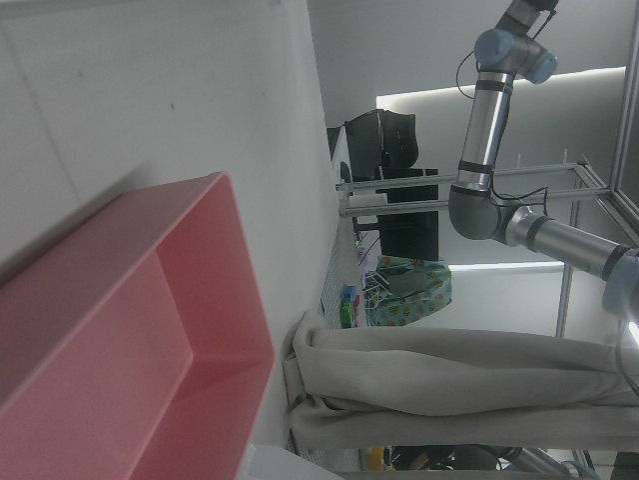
does pixel (571, 410) sit closer to the lens than pixel (115, 453) does
No
So how far away from us is pixel (70, 50) in this picture?
32.5 cm
Give me the depth of pixel (96, 381).
35.2 cm
how about pixel (116, 174), is it farther than 30 cm from the camera
Yes
For pixel (97, 298) and pixel (89, 375), whose distance to the camera is larger?
Pixel (89, 375)
How far is pixel (571, 410) from pixel (96, 381)?
69.7 cm
